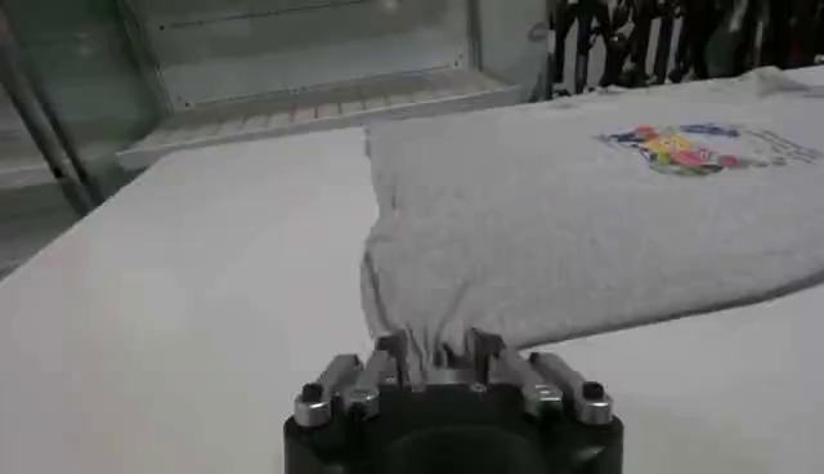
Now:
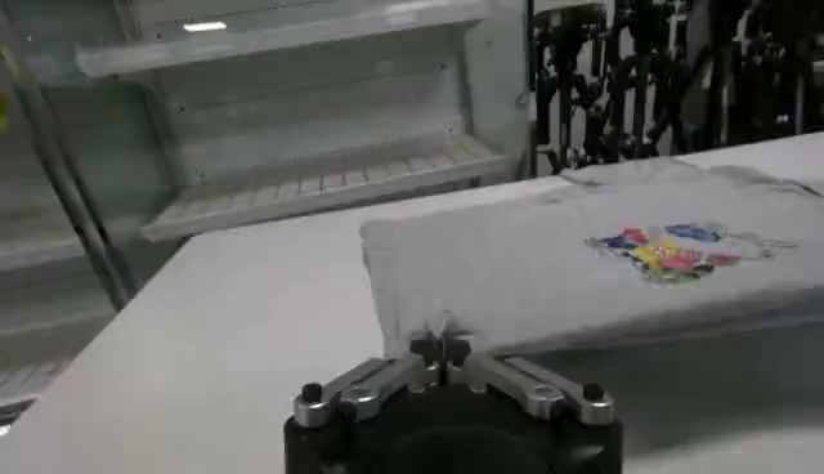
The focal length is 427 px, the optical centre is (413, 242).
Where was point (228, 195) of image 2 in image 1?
[215, 123]
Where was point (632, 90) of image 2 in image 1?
[659, 21]
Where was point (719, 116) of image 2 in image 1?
[749, 56]
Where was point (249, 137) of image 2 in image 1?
[237, 62]
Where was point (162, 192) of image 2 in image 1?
[143, 121]
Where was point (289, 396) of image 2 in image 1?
[272, 308]
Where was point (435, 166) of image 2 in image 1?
[441, 98]
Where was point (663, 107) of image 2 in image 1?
[688, 47]
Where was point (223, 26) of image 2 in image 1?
out of view
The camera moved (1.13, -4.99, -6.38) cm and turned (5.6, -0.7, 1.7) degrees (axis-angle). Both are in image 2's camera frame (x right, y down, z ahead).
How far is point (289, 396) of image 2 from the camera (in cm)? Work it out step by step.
In image 1: (272, 308)
Lens distortion: small
With the camera's turn undone = (272, 308) rotated by (-5.6, 0.7, -1.7) degrees = (278, 355)
Parallax in y = 355 − 396 = -41 px
Pixels from centre = 355 − 242 = 113 px
Depth = (focal length × move down − pixels from centre × move ahead) ÷ parallax = (427 × (-4.99) − 113 × (-6.38)) ÷ (-41) = (-2130.73 − (-720.94)) ÷ (-41) = -1409.79 ÷ (-41) = 34.4 cm
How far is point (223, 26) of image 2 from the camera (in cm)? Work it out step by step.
In image 1: out of view, so can't triangulate
Depth ≈ 120.2 cm
